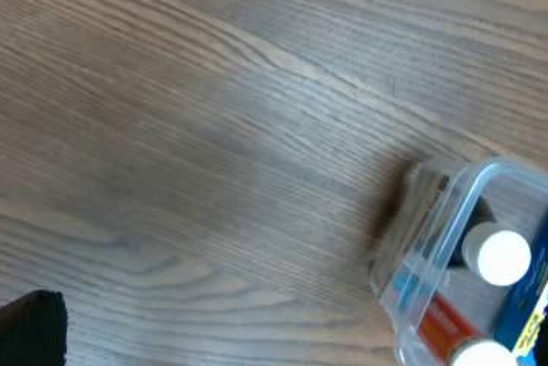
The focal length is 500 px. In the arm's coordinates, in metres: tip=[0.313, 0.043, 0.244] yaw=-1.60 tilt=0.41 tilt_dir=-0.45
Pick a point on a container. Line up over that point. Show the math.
Container: at (507, 195)
Where the gripper would land: (235, 163)
Gap right in the image ~ 0.207 m
Gap up in the image ~ -0.026 m
Image right, in the arm's axes = (cos(yaw), sin(yaw)) = (cos(-1.60), sin(-1.60)) = (-0.029, -1.000)
Image up, in the arm's axes = (-sin(yaw), cos(yaw)) = (1.000, -0.029)
Move = gap right * image right + gap up * image up = 0.207 * (-0.029, -1.000) + (-0.026) * (1.000, -0.029) = (-0.032, -0.206) m
Target = tip + move = (0.313, 0.043) + (-0.032, -0.206) = (0.281, -0.163) m
Length of the move = sqrt((-0.032)**2 + (-0.206)**2) = 0.208 m
Lined up already (within 0.02 m)? 0.208 >= 0.02, so no
